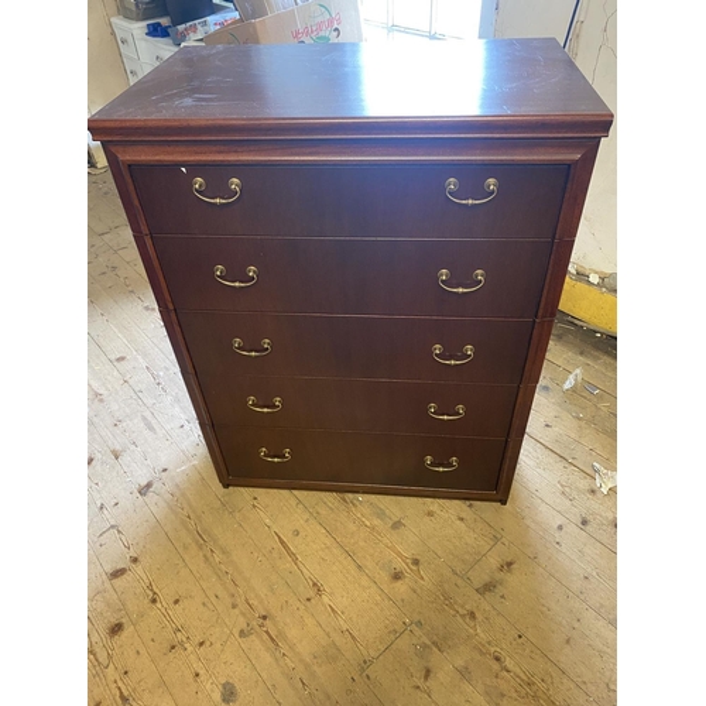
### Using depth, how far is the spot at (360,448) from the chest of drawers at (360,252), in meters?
Looks like 0.54 m.

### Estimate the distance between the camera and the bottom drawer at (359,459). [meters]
Roughly 1.70 m.

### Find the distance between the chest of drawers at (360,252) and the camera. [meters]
It's roughly 1.32 m from the lens.

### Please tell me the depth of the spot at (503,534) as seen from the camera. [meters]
I'd estimate 1.69 m.

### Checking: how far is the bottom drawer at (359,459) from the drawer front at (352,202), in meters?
Just about 0.69 m.

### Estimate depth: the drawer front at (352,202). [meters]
1.26 m.

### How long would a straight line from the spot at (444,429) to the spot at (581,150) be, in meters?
approx 0.69 m

